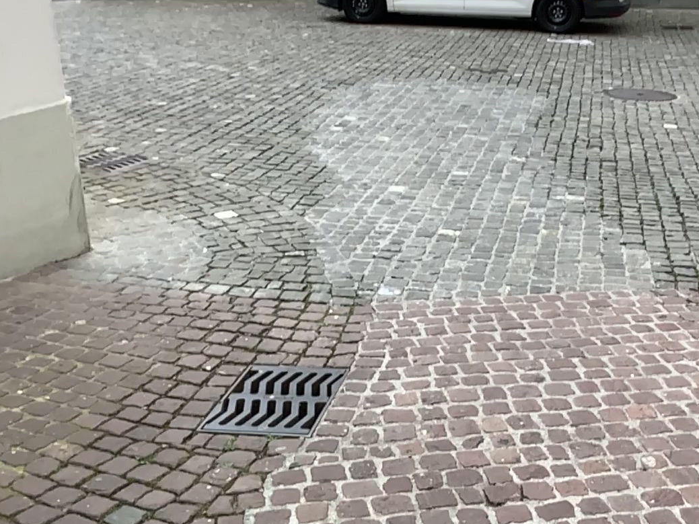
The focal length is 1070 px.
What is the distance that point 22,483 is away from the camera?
329cm

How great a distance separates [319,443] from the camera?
3.53 m

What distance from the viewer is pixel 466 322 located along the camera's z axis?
4.56 m

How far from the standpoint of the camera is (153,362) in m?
4.21

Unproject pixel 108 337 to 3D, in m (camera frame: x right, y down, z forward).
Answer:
(-0.97, 0.30, 4.45)

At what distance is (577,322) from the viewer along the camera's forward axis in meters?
4.53

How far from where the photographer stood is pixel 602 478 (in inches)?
126

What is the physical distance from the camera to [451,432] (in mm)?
3544

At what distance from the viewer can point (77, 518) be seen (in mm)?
3098

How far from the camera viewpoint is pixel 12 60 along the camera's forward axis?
4.86m
